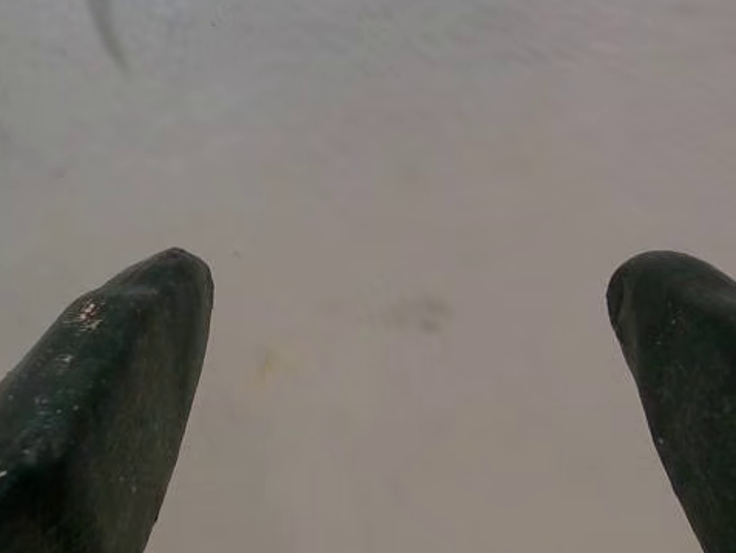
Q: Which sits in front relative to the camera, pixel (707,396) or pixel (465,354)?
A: pixel (707,396)
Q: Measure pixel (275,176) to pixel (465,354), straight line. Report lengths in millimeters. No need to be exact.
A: 111
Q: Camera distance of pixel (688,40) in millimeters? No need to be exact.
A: 200
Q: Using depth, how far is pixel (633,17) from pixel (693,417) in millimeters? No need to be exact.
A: 164
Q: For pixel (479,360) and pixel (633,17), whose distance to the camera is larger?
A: pixel (479,360)
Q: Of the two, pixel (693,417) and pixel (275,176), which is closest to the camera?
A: pixel (693,417)
